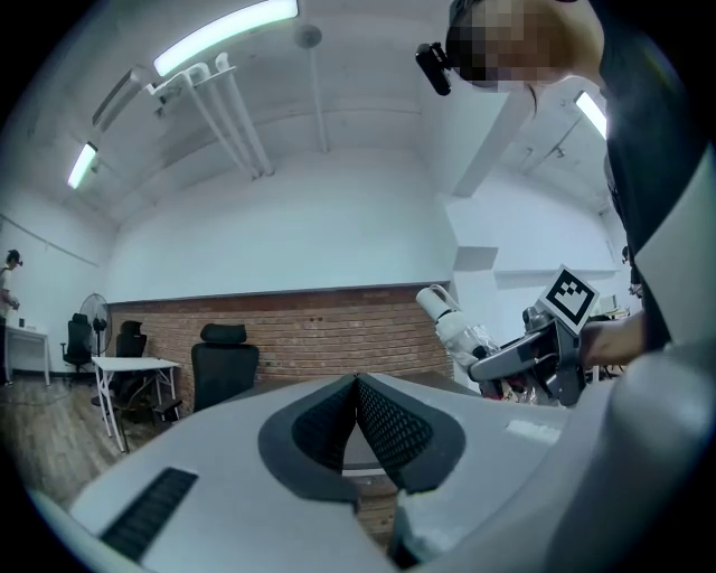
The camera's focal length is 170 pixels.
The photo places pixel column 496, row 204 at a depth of one hundred forty-nine centimetres.
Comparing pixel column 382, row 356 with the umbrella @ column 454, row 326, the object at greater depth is pixel column 382, row 356.
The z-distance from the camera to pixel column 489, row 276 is one hundred twenty-three centimetres.
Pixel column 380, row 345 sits one hundred thirty centimetres from the camera.
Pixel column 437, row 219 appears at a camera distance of one hundred thirty-four centimetres.
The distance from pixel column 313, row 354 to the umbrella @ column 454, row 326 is one hundred twenty-five centimetres.
